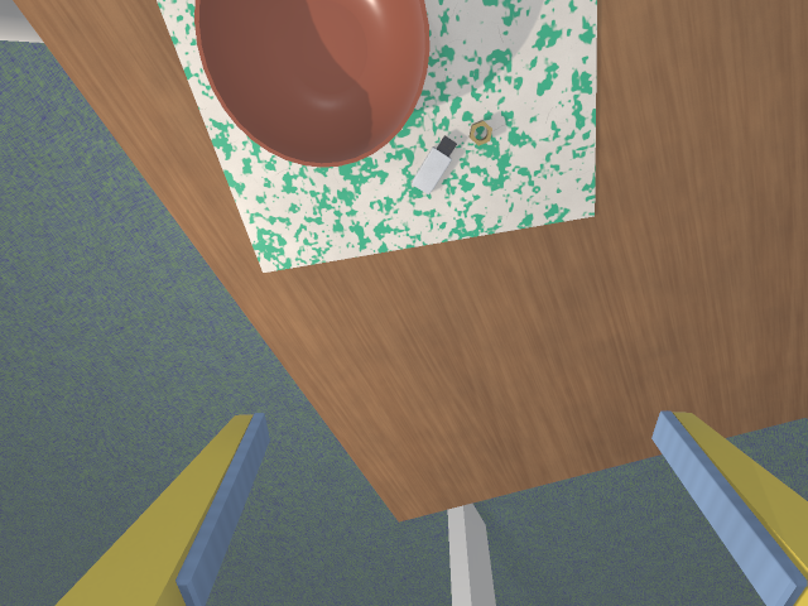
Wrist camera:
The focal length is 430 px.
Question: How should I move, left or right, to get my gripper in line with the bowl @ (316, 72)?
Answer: left

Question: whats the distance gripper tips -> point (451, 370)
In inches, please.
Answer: 14.8 inches

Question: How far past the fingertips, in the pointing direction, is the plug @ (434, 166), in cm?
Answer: 29.3 centimetres

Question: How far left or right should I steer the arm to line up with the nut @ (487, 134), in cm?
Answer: 5.1 centimetres to the right

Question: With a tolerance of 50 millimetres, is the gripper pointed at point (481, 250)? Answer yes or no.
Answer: no

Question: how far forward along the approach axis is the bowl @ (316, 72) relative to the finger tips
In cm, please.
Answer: 29.8 centimetres

